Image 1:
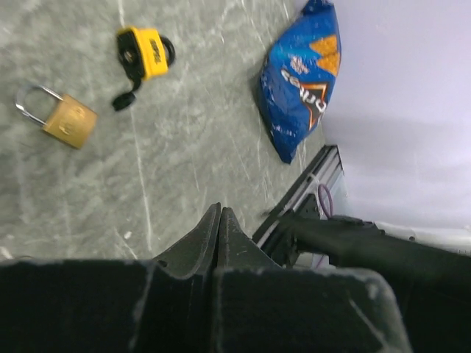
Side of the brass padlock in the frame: left.
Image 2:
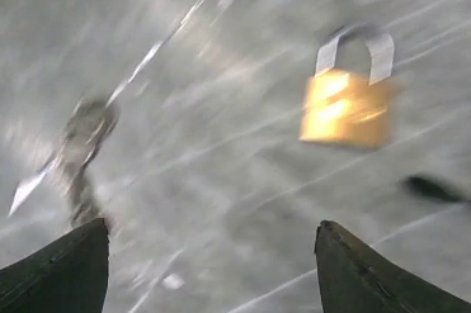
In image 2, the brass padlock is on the right.
